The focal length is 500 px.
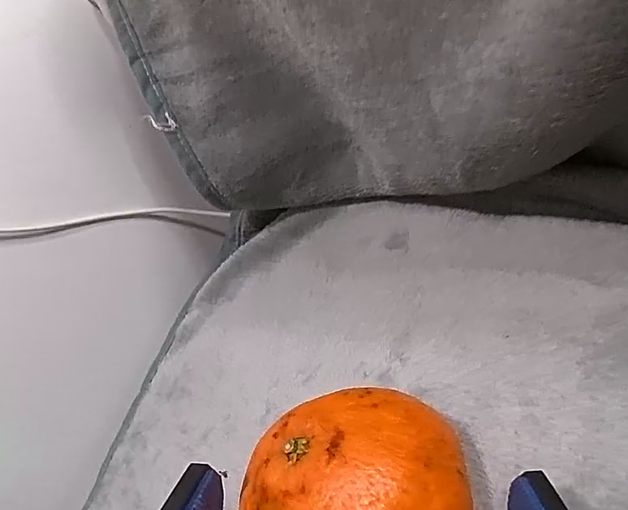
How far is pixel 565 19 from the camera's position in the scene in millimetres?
103

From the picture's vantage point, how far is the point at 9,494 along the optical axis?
0.261 meters

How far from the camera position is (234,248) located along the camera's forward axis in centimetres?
32.9

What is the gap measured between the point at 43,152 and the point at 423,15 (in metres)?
0.238

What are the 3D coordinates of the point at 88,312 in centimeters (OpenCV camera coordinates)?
(-14.6, 3.2, 29.9)

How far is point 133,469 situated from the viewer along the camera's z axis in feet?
0.883

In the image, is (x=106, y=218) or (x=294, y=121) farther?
(x=106, y=218)

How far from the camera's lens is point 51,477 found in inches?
11.02

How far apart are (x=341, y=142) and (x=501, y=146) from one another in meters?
0.099

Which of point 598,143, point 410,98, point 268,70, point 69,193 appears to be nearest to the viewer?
point 598,143

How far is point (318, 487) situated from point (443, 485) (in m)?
0.033

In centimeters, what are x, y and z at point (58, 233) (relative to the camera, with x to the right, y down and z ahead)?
(-15.9, -1.9, 28.5)

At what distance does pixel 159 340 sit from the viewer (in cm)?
32.9

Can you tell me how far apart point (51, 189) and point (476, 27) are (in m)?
0.256

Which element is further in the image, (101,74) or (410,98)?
(101,74)

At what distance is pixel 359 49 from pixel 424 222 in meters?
0.087

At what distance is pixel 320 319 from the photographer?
0.768 feet

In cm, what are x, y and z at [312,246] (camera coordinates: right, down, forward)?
(-0.1, -0.5, 27.4)

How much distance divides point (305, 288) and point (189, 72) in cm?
12.8

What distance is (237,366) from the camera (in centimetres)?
25.5

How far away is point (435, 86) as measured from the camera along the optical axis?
0.161 metres

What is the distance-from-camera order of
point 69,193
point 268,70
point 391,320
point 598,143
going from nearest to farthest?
point 598,143, point 391,320, point 268,70, point 69,193

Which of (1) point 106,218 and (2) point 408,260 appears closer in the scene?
(2) point 408,260
